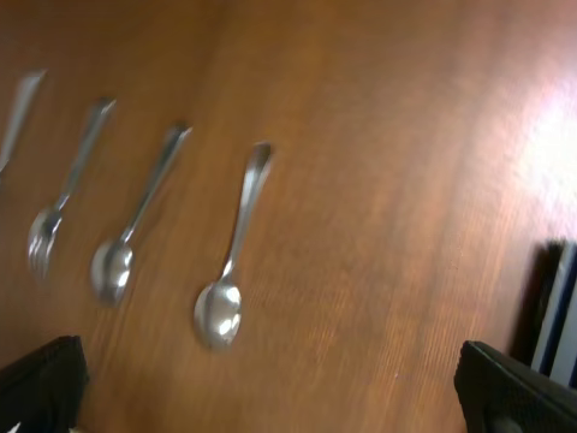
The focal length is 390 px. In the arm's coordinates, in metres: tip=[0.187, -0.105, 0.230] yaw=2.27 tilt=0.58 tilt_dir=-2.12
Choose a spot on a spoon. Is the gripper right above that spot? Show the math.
Spoon: pixel (218, 304)
Where the gripper would land: (324, 289)
Gap right in the picture ≈ -0.094 m
Gap up in the picture ≈ -0.017 m
Picture right, in the arm's axes = (cos(yaw), sin(yaw)) = (cos(2.27), sin(2.27)) = (-0.644, 0.765)
Picture up, in the arm's axes = (-sin(yaw), cos(yaw)) = (-0.765, -0.644)
Move = gap right × picture right + gap up × picture up = -0.094 × (-0.644, 0.765) + (-0.017) × (-0.765, -0.644) = (0.074, -0.061) m
Target = tip + move = (0.187, -0.105) + (0.074, -0.061) = (0.261, -0.166) m
Length of the move = √(0.074² + (-0.061)²) = 0.096 m
Lined up (within 0.02 m)? 0.096 ≥ 0.02, so no
